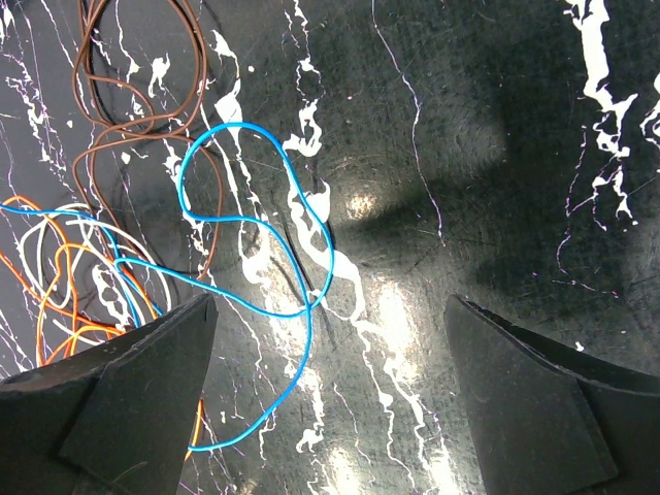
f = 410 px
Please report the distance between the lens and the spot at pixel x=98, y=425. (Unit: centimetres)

7 cm

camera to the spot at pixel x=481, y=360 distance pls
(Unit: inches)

4 in

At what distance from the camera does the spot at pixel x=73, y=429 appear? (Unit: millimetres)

68 mm

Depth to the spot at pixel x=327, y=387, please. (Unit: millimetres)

209 mm

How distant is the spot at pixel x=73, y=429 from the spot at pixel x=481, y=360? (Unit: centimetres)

10 cm

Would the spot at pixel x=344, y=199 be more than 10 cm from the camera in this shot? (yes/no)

Yes

